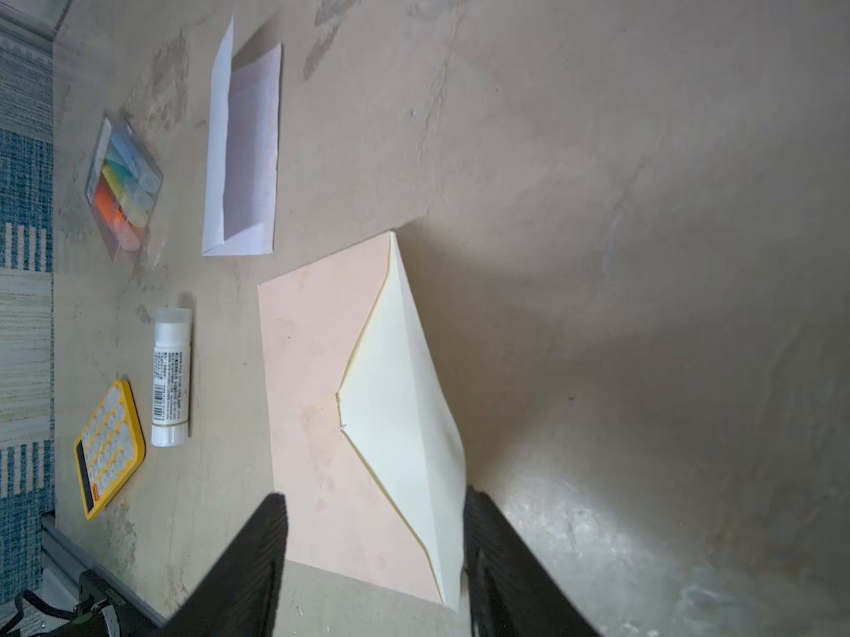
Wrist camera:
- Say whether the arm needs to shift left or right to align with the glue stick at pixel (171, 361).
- Left.
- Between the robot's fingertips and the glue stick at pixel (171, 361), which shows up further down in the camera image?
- The robot's fingertips.
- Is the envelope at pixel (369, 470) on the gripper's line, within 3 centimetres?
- No.
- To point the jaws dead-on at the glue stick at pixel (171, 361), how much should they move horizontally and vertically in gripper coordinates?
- 6.0 inches to the left, 2.6 inches down.
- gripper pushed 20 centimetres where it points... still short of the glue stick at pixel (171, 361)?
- No.
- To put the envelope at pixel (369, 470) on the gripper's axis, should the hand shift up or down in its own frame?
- Down.
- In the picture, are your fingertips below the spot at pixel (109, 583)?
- No.
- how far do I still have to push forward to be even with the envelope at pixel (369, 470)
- Around 2.7 inches.
